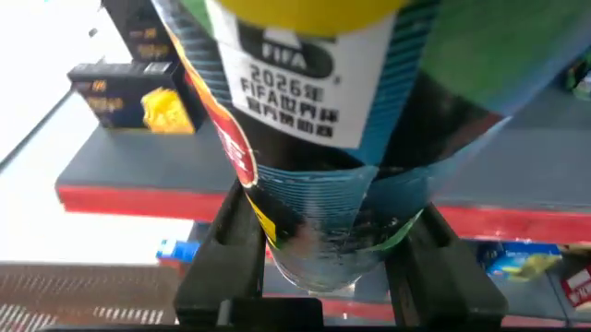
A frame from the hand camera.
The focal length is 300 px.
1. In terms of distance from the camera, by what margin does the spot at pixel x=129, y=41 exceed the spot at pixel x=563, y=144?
4.4 inches
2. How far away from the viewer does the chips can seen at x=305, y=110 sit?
1.7 inches
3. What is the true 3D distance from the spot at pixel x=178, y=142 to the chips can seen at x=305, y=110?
16.2 inches
